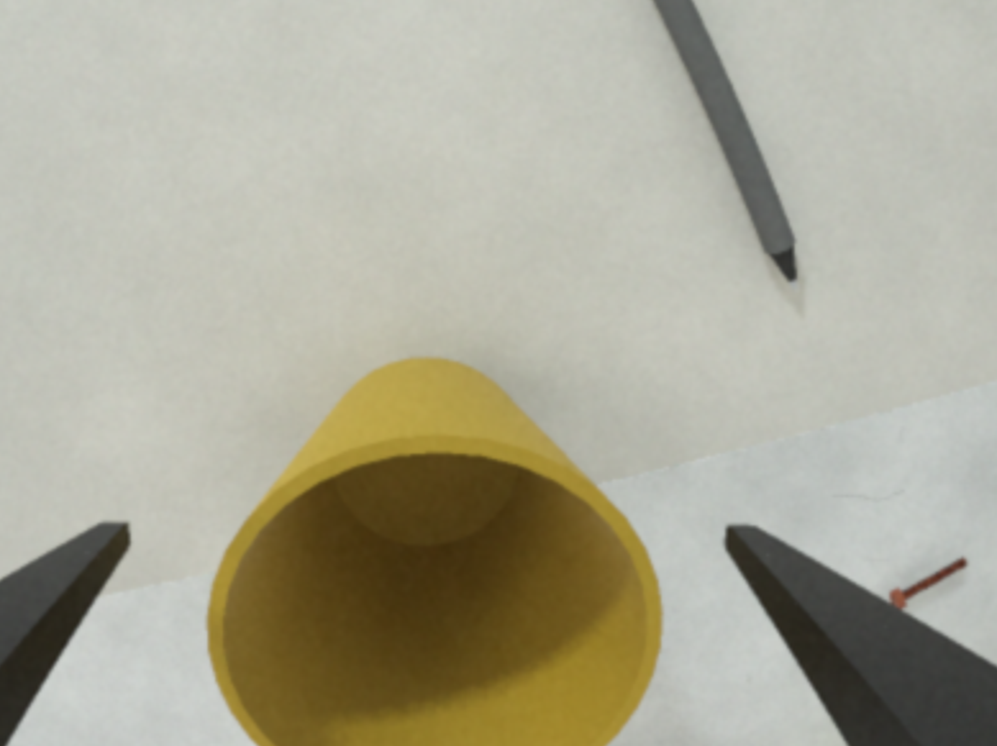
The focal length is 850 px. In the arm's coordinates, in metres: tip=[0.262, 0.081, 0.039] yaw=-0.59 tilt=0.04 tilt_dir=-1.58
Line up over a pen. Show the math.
Pen: at (716, 98)
Spot straight below the gripper: (420, 385)
Offset right in the picture ≈ 0.076 m
Offset up in the picture ≈ 0.074 m
Picture right, in the arm's axes = (cos(yaw), sin(yaw)) = (cos(-0.59), sin(-0.59)) = (0.831, -0.556)
Picture up, in the arm's axes = (-sin(yaw), cos(yaw)) = (0.556, 0.831)
Move = offset right × picture right + offset up × picture up = 0.076 × (0.831, -0.556) + 0.074 × (0.556, 0.831) = (0.104, 0.019) m
Target = tip + move = (0.262, 0.081) + (0.104, 0.019) = (0.366, 0.100) m
Length of the move = √(0.104² + 0.019²) = 0.106 m
Lined up already (within 0.02 m)? 0.106 ≥ 0.02, so no
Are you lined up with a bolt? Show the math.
Bolt: at (926, 583)
Spot straight below the gripper: (420, 385)
Offset right in the picture ≈ 0.175 m
Offset up in the picture ≈ -0.076 m
Picture right, in the arm's axes = (cos(yaw), sin(yaw)) = (cos(-0.59), sin(-0.59)) = (0.831, -0.556)
Picture up, in the arm's axes = (-sin(yaw), cos(yaw)) = (0.556, 0.831)
Move = offset right × picture right + offset up × picture up = 0.175 × (0.831, -0.556) + (-0.076) × (0.556, 0.831) = (0.103, -0.160) m
Target = tip + move = (0.262, 0.081) + (0.103, -0.160) = (0.365, -0.079) m
Length of the move = √(0.103² + (-0.160)²) = 0.190 m
Lined up (within 0.02 m)? 0.190 ≥ 0.02, so no
